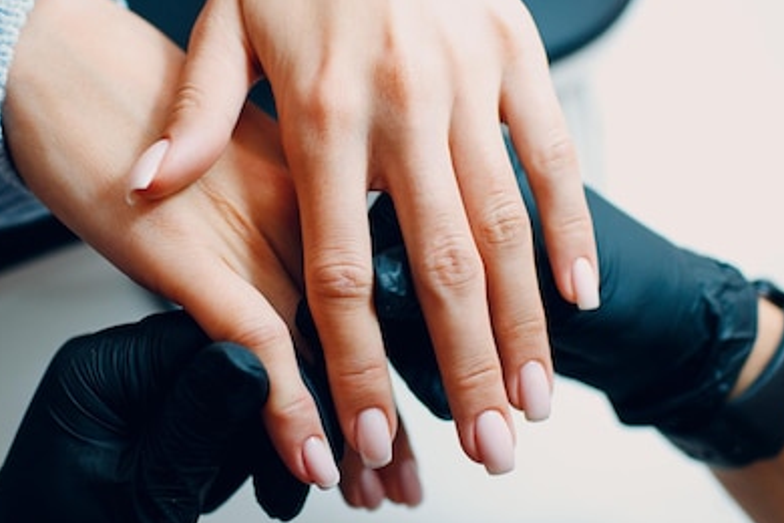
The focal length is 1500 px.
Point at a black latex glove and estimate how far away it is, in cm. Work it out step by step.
Pixel: (612, 344)
Endpoints: (378, 292), (752, 336)
Apparent size = sqrt((752 - 378)**2 + (336 - 292)**2) = 377 px
Real size ~ 12.5 cm
Distance = focal length * real size / apparent size = 1500 * 12.5 / 377 = 49.7 cm
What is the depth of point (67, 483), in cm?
44.2
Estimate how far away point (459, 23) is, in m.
0.487
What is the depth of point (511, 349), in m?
0.470
